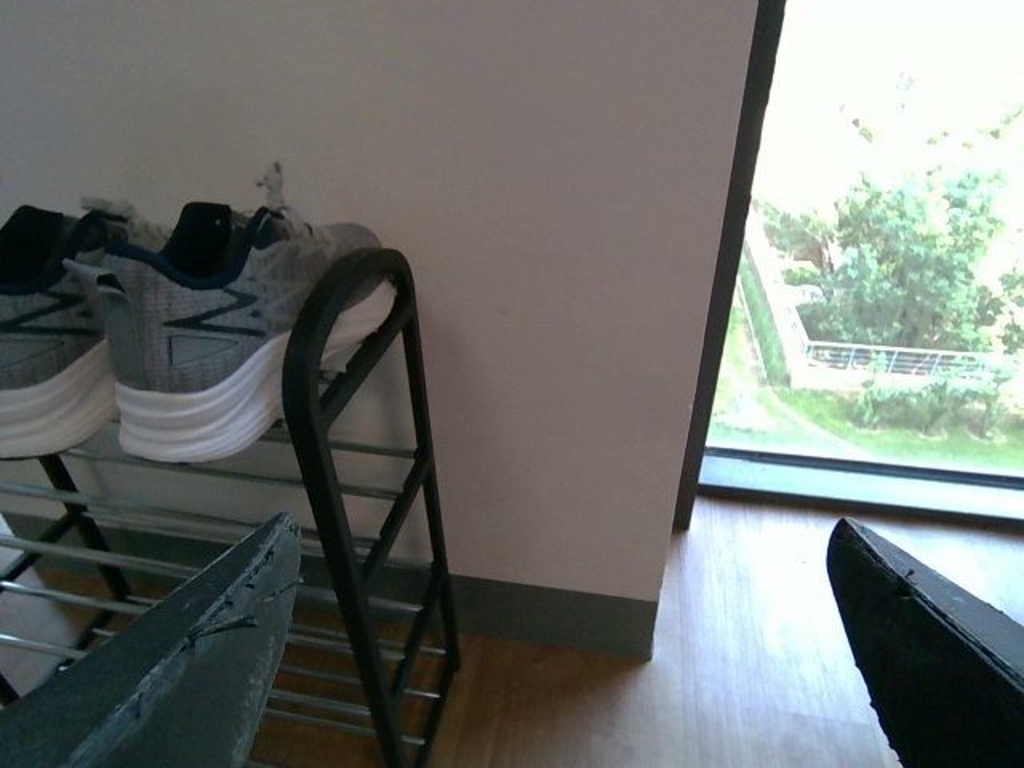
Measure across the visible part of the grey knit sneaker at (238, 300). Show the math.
True size ≈ 12.9 cm
Edges: (214, 204), (270, 422)
Size in pixels = √((270 - 214)² + (422 - 204)²) = 225 px
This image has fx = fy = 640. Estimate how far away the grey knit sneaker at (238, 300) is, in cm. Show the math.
Depth = focal length · true size / size in pixels = 640 · 12.9 / 225 = 36.7 cm
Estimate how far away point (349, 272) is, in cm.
39.0
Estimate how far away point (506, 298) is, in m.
0.549
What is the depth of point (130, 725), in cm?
6.2
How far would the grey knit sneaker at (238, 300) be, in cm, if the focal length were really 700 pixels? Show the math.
Depth = focal length · true size / size in pixels = 700 · 12.9 / 225 = 40.1 cm
